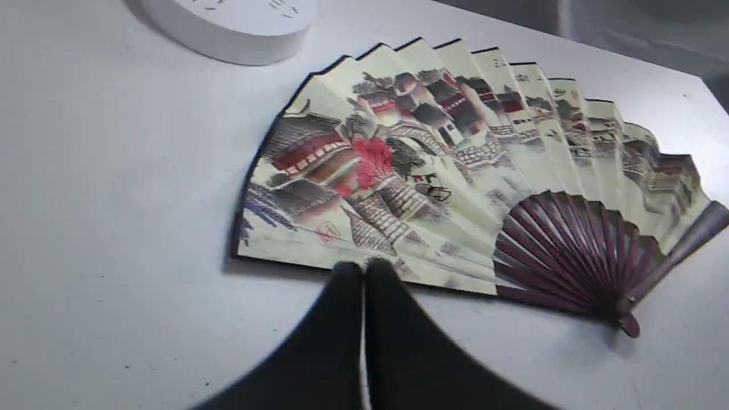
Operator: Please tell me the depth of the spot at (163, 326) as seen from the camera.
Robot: Roughly 27.3 cm from the viewpoint.
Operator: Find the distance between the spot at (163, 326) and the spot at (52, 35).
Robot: About 21.8 cm, straight-line.
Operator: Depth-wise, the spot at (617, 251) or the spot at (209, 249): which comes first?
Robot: The spot at (209, 249), it seems.
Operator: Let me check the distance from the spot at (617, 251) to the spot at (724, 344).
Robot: Approximately 13.8 cm.
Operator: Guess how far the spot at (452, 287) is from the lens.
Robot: Close to 36.9 cm.
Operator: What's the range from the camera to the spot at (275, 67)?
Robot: It's about 43.0 cm away.
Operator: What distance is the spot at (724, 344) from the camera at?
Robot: 46.5 cm.
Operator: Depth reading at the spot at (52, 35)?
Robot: 35.1 cm from the camera.
